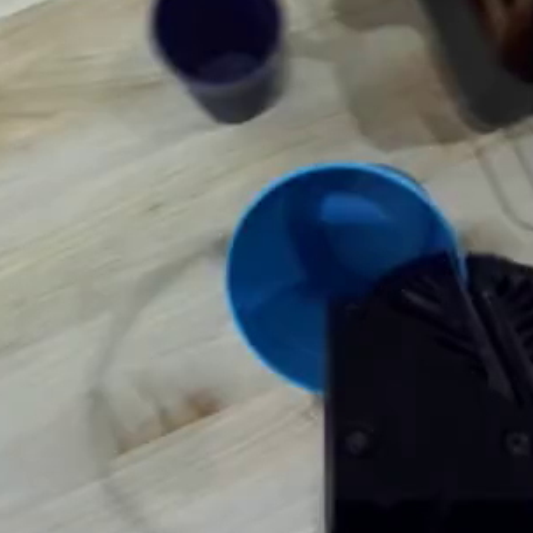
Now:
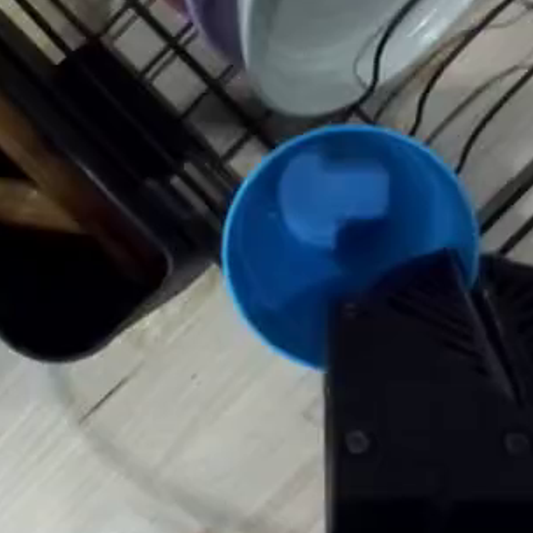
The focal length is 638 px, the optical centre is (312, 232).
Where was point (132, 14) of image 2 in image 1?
out of view
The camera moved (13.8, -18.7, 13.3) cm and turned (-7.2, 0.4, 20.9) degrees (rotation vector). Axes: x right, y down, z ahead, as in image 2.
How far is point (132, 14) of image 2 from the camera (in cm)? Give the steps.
Match in image 1: out of view, so can't triangulate
Depth ≈ 31.0 cm
